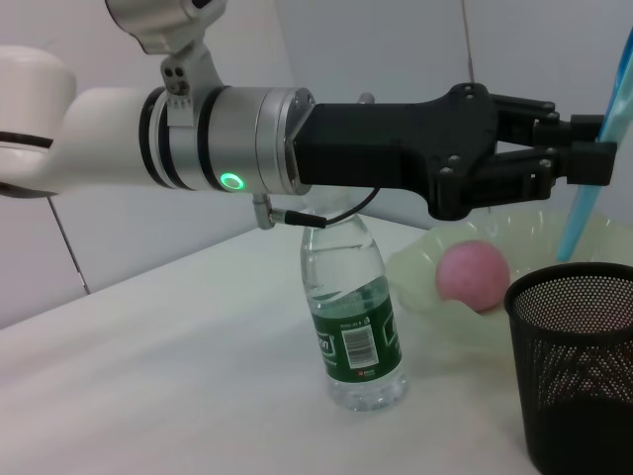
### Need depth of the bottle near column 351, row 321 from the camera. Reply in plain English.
The camera sees the bottle near column 351, row 321 at a depth of 41.5 centimeters.

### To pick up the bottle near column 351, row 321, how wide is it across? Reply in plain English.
A gripper closing on the bottle near column 351, row 321 needs an opening of about 5.6 centimeters.

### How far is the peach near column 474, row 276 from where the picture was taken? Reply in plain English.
From the lens, the peach near column 474, row 276 is about 51.5 centimeters away.

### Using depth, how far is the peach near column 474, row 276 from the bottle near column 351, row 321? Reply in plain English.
A string stretched from the peach near column 474, row 276 to the bottle near column 351, row 321 would measure 15.1 centimeters.

